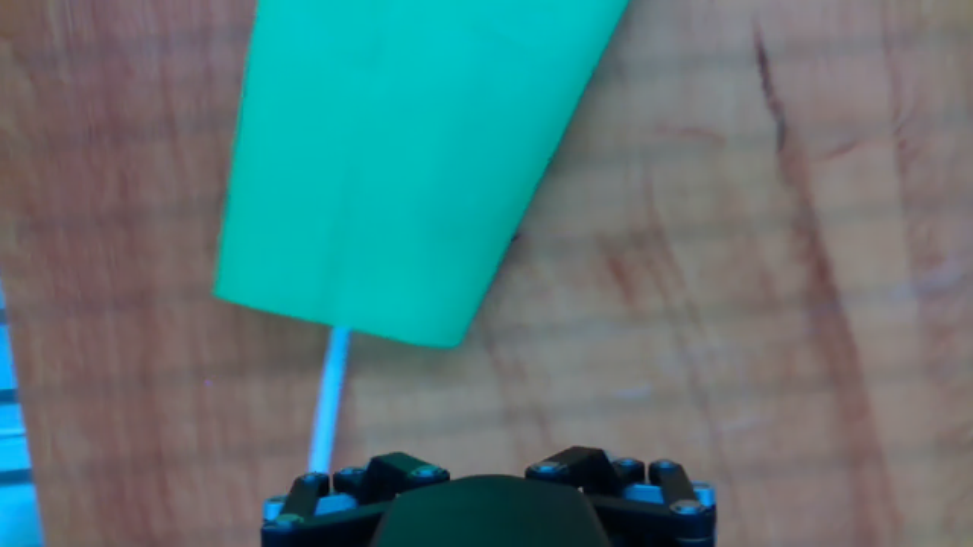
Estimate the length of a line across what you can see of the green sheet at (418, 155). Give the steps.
Actual span ≈ 13.8 cm
Edge pixels: (239, 125), (542, 176)
Span in the image = √((542 - 239)² + (176 - 125)²) = 307 px
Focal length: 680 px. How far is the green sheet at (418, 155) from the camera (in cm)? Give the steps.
Distance = focal length × actual span / span in the image = 680 × 13.8 / 307 = 30.6 cm
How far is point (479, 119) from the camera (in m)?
0.307
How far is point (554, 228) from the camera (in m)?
0.332
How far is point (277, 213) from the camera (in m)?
0.309
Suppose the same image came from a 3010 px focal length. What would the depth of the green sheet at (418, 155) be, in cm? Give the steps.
Distance = focal length × actual span / span in the image = 3010 × 13.8 / 307 = 135.3 cm
